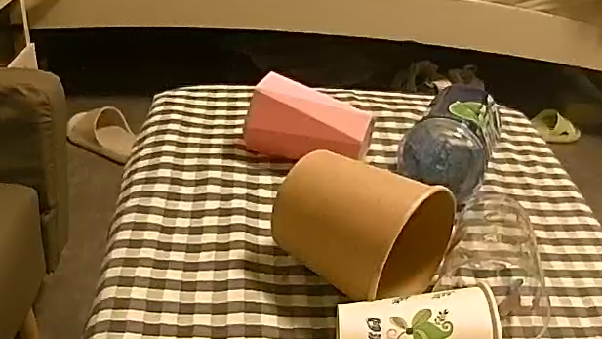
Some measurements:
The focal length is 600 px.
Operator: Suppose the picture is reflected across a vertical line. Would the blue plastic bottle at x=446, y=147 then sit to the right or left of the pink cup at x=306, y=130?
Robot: Left.
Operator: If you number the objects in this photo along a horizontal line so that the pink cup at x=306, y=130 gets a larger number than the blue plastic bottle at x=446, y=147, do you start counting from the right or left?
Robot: Right.
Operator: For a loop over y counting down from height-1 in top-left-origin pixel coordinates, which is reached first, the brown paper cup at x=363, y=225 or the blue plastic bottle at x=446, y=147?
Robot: The brown paper cup.
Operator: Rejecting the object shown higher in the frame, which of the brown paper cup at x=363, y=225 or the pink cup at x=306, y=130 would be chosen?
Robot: The brown paper cup.
